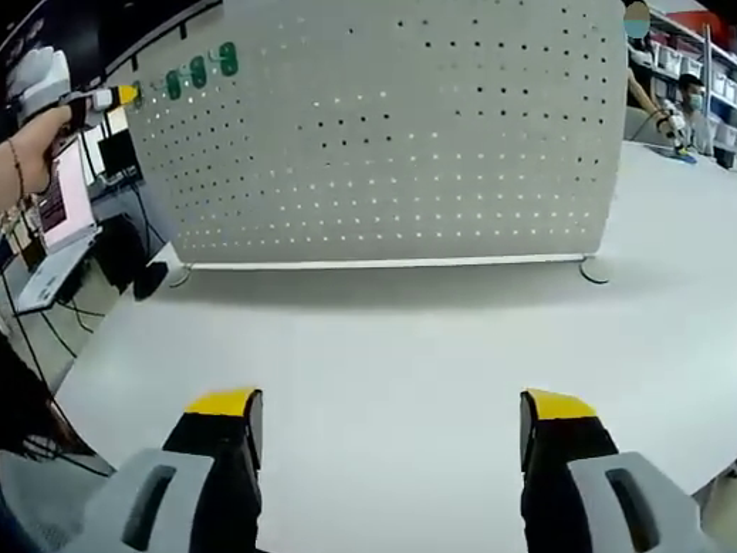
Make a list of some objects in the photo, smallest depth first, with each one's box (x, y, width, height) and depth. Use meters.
1. green plastic hook: [219, 41, 20, 36], 0.271 m
2. green plastic hook: [189, 55, 18, 33], 0.273 m
3. green plastic hook: [165, 70, 17, 31], 0.280 m

